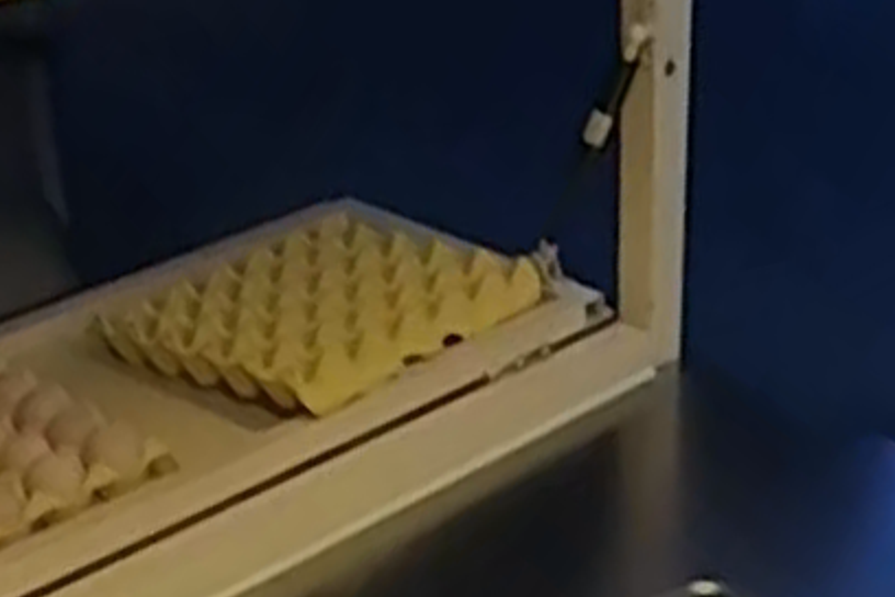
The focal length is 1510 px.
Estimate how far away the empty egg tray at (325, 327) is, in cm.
134.1
